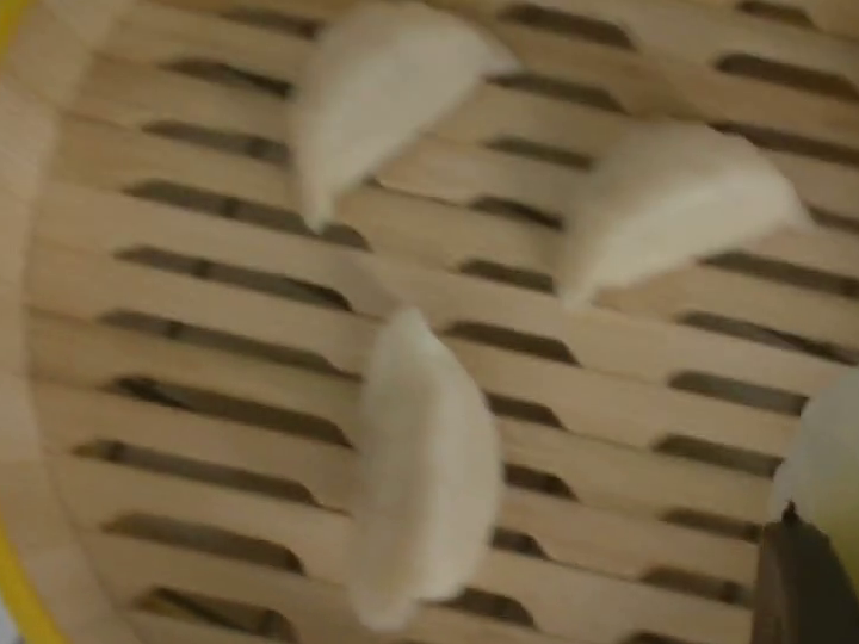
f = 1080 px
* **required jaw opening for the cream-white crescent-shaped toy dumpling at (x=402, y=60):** 3.0 cm
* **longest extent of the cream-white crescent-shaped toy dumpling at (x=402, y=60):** 4.8 cm
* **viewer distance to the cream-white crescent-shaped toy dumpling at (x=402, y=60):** 23.6 cm
